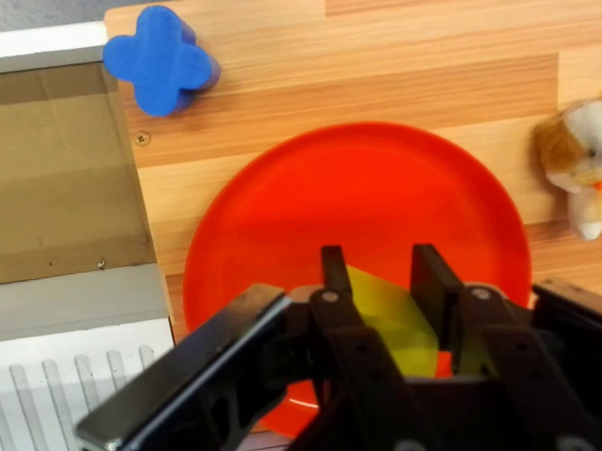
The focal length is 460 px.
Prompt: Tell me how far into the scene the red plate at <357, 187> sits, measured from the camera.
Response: Approximately 24.3 cm

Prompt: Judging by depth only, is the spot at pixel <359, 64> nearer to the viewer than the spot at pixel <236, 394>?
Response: No

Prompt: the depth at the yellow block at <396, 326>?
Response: Approximately 14.6 cm

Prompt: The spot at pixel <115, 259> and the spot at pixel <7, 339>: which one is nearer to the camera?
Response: The spot at pixel <7, 339>

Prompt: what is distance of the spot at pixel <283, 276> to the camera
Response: Approximately 25.5 cm

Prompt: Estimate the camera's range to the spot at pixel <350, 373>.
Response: Approximately 8.7 cm

